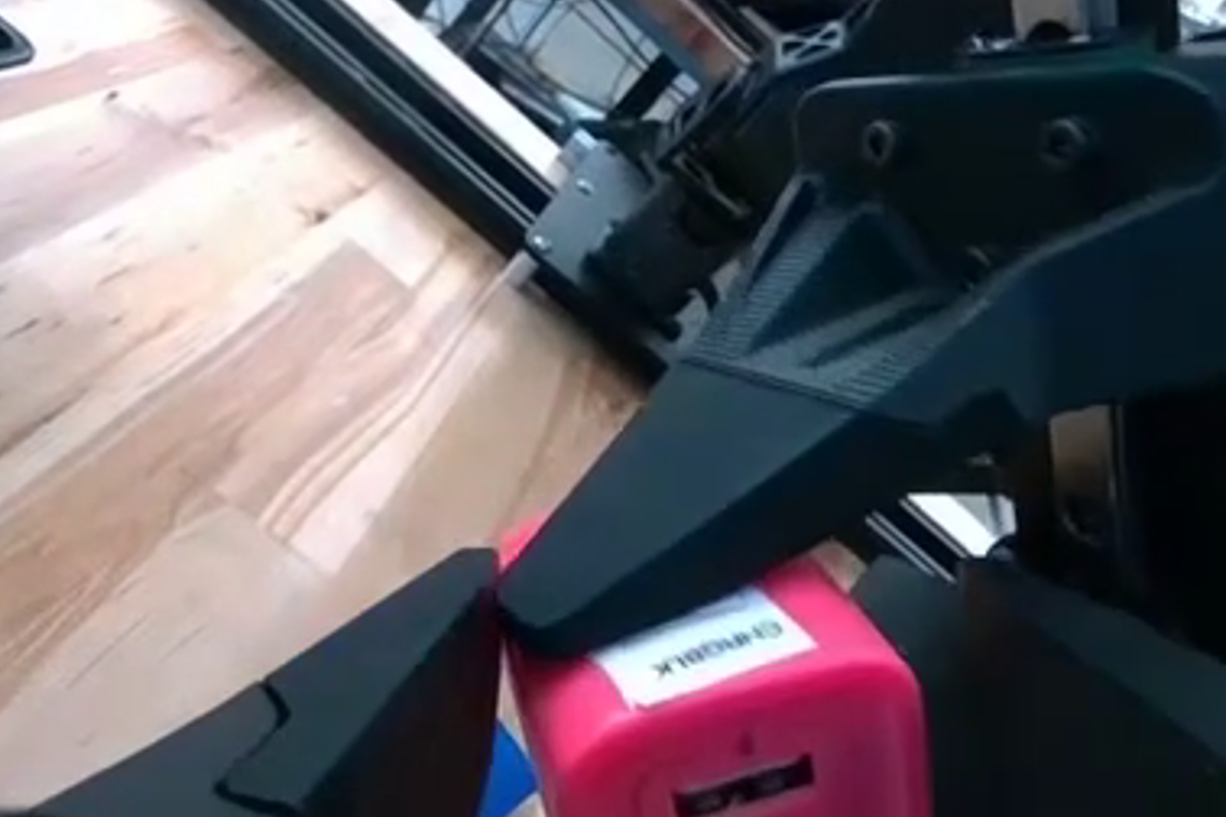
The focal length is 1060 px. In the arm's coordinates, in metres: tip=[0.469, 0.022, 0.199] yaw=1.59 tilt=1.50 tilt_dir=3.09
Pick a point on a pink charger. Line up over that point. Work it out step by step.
Pink charger: at (718, 776)
Where the gripper would land: (726, 610)
Gap right in the picture ≈ -0.003 m
Gap up in the picture ≈ -0.026 m
Picture right, in the arm's axes = (cos(yaw), sin(yaw)) = (cos(1.59), sin(1.59)) = (-0.019, 1.000)
Picture up, in the arm's axes = (-sin(yaw), cos(yaw)) = (-1.000, -0.019)
Move = gap right × picture right + gap up × picture up = -0.003 × (-0.019, 1.000) + (-0.026) × (-1.000, -0.019) = (0.026, -0.003) m
Goal = tip + move = (0.469, 0.022) + (0.026, -0.003) = (0.495, 0.019) m
Length of the move = √(0.026² + (-0.003)²) = 0.026 m
Already lined up (within 0.02 m)? 0.026 ≥ 0.02, so no
